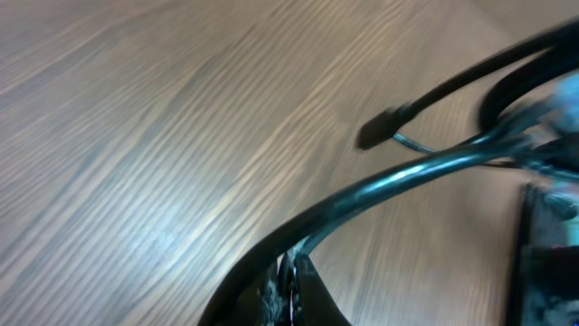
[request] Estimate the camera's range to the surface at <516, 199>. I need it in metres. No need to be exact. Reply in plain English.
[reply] The distance between the lens and the surface at <516, 199> is 0.46 metres.
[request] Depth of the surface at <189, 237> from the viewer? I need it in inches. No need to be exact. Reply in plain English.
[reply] Along the camera's viewing axis, the surface at <189, 237> is 11 inches out.
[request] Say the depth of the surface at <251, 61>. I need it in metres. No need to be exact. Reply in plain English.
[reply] The camera sees the surface at <251, 61> at a depth of 0.39 metres.
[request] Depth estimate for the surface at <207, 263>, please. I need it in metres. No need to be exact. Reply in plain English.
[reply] The distance from the camera to the surface at <207, 263> is 0.27 metres.
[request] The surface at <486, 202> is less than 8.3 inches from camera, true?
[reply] no
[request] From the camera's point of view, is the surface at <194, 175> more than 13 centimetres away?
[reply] yes
